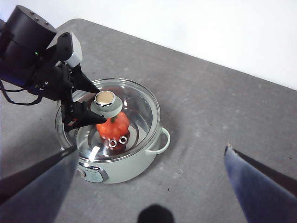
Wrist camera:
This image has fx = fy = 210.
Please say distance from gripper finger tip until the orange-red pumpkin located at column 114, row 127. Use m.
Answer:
That's about 0.386 meters.
